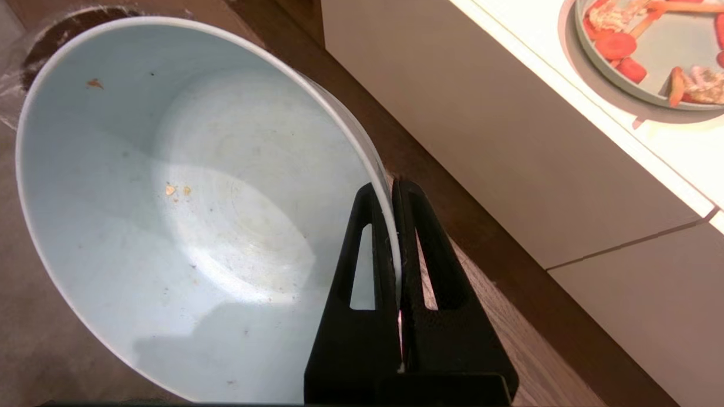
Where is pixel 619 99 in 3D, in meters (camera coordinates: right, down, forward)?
(0.253, -0.102, 0.376)

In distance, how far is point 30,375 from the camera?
2.104ft

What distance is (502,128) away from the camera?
1.586 feet

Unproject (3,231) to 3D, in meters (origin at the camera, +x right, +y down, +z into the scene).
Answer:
(-0.699, 0.055, 0.731)

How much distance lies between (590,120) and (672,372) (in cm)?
40.3

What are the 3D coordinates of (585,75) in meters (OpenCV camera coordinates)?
(0.225, -0.129, 0.384)

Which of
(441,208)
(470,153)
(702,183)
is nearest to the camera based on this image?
(702,183)

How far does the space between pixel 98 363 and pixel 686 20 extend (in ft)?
3.151

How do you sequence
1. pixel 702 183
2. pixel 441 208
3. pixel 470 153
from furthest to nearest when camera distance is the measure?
1. pixel 441 208
2. pixel 470 153
3. pixel 702 183

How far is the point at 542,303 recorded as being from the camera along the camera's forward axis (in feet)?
2.304

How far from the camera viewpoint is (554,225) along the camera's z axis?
20.47 inches

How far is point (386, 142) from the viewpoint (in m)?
0.809

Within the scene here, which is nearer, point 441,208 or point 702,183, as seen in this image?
point 702,183

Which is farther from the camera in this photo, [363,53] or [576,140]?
[363,53]

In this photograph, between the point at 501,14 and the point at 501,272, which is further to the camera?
the point at 501,272

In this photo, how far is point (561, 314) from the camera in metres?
0.697

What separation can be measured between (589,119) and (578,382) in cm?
51.5

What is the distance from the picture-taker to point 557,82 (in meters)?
0.383

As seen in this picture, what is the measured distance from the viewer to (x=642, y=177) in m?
0.364

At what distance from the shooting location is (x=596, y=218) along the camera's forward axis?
1.467 feet

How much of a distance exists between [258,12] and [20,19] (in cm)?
57.9

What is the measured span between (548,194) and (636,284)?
14.7cm

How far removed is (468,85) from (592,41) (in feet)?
0.469
